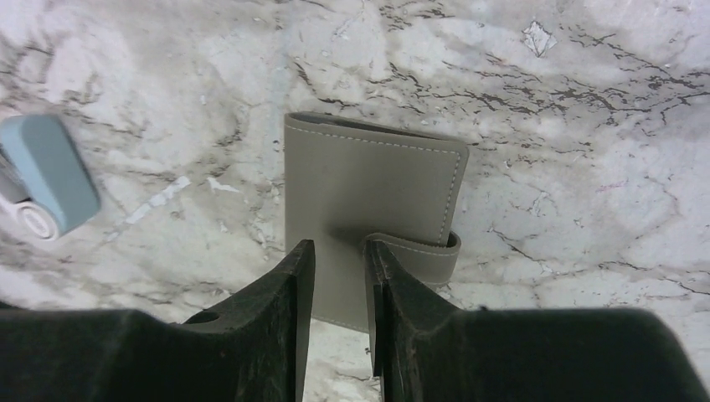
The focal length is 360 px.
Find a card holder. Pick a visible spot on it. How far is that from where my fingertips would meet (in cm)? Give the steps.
Where the fingertips would meet: pixel (340, 248), depth ≈ 14.9 cm
Card holder: pixel (376, 175), depth ≈ 15.6 cm
Forward = object depth - fingertip depth = 15.6 - 14.9 = 0.7 cm
Right of the fingertips ≈ 1.5 cm
Down from the fingertips ≈ -3.0 cm
Straight-line distance = sqrt(forward^2 + right^2 + down^2) = sqrt(0.7^2 + 1.5^2 + (-3.0)^2) = 3.4 cm
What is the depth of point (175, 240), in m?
0.218
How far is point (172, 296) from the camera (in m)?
0.243
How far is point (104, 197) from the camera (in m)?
0.216
